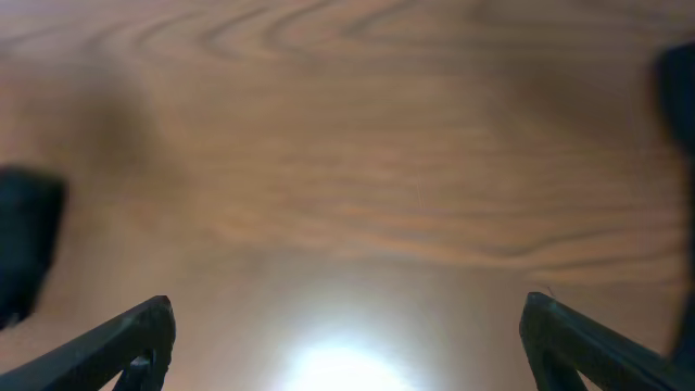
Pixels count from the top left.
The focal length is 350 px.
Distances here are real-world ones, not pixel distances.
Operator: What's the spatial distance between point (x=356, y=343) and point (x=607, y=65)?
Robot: 348 millimetres
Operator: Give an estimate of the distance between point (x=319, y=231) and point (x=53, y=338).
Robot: 386 millimetres
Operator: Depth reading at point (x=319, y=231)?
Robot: 370 millimetres
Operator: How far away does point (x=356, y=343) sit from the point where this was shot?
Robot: 343 millimetres
